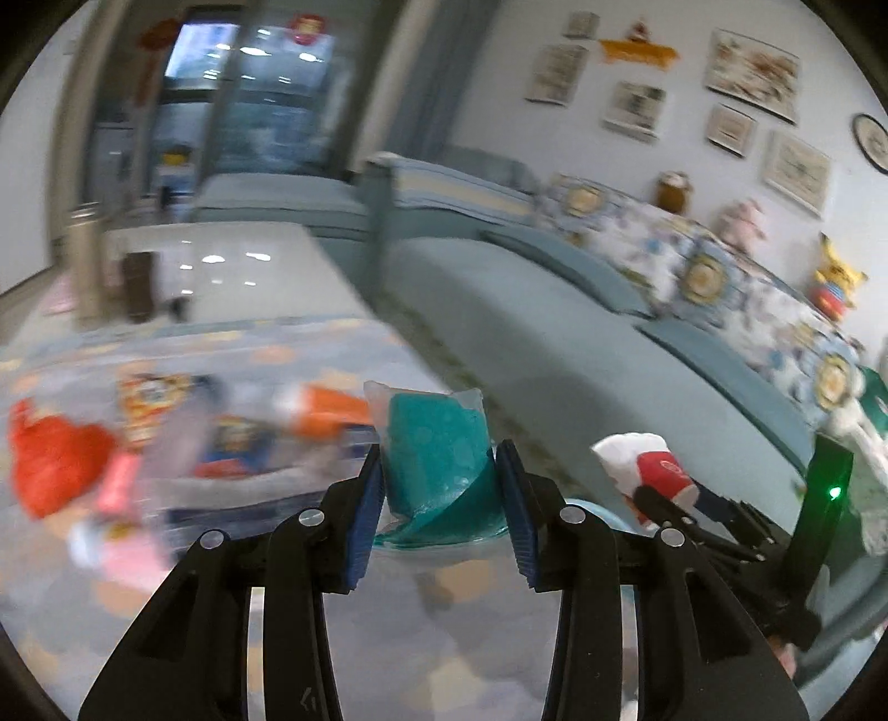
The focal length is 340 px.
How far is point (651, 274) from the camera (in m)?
0.954
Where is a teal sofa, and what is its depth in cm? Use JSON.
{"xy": [583, 355], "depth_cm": 64.0}
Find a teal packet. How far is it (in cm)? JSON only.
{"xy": [436, 472], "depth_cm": 10.1}
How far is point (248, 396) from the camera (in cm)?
32.2
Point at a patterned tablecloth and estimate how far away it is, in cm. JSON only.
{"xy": [389, 627], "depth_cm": 18.6}
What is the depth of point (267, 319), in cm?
45.7
